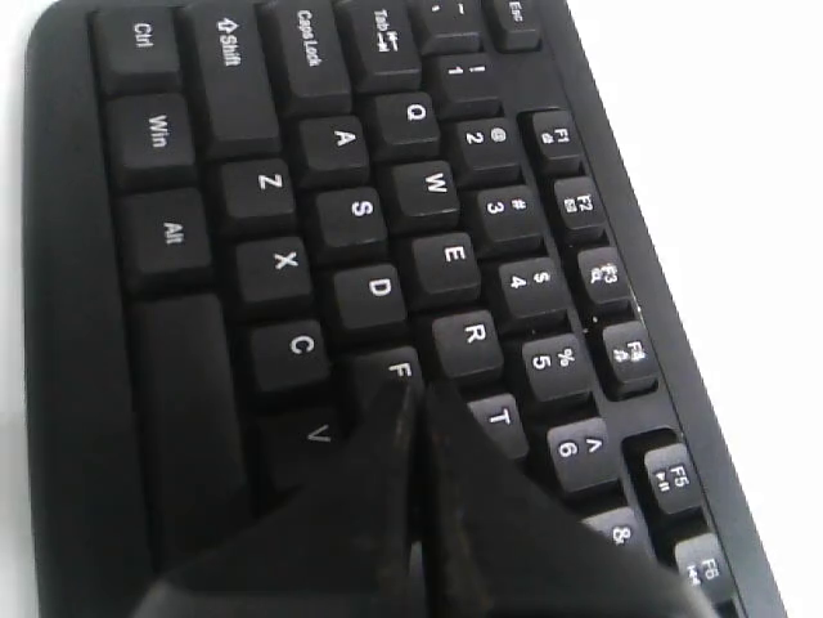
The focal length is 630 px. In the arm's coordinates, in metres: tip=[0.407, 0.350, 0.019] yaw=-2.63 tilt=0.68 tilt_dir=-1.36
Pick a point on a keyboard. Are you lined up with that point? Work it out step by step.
Keyboard: at (298, 202)
Going straight down, the gripper lands at: (405, 461)
Gap right in the image ≈ -0.025 m
Gap up in the image ≈ 0.056 m
Image right, in the arm's axes = (cos(yaw), sin(yaw)) = (cos(-2.63), sin(-2.63)) = (-0.872, -0.490)
Image up, in the arm's axes = (-sin(yaw), cos(yaw)) = (0.490, -0.872)
Move = gap right * image right + gap up * image up = -0.025 * (-0.872, -0.490) + 0.056 * (0.490, -0.872) = (0.049, -0.037) m
New position = tip + move = (0.407, 0.350) + (0.049, -0.037) = (0.456, 0.313) m
Length of the move = sqrt(0.049^2 + (-0.037)^2) = 0.061 m
Lined up (within 0.02 m)? 0.061 >= 0.02, so no
